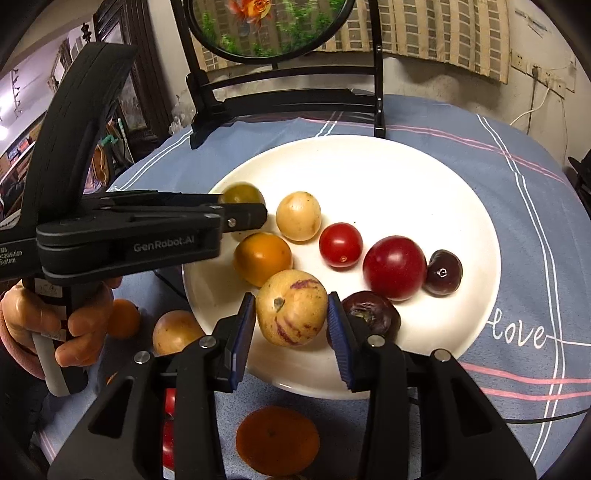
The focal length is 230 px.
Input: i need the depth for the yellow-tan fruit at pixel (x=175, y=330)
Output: 5.1in
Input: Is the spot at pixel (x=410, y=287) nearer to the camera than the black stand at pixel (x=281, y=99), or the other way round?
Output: the spot at pixel (x=410, y=287)
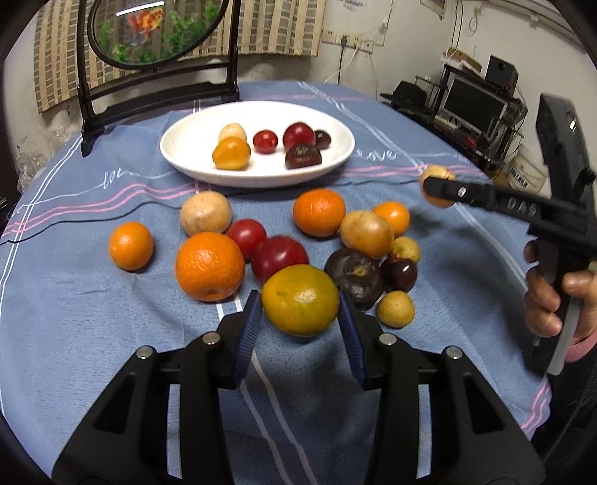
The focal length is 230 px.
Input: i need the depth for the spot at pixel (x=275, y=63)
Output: 35.5in
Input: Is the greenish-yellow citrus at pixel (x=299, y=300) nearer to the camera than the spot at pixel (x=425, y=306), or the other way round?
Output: the greenish-yellow citrus at pixel (x=299, y=300)
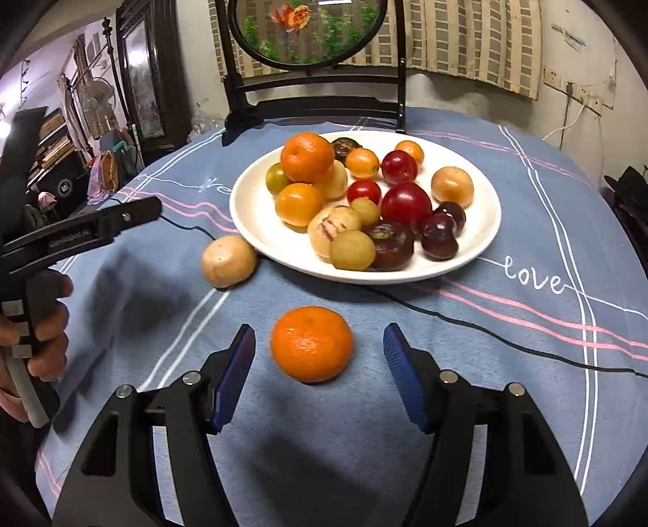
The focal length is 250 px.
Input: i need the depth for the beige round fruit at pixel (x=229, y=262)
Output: 6.8in
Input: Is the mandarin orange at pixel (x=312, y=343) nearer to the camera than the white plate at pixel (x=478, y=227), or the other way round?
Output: the mandarin orange
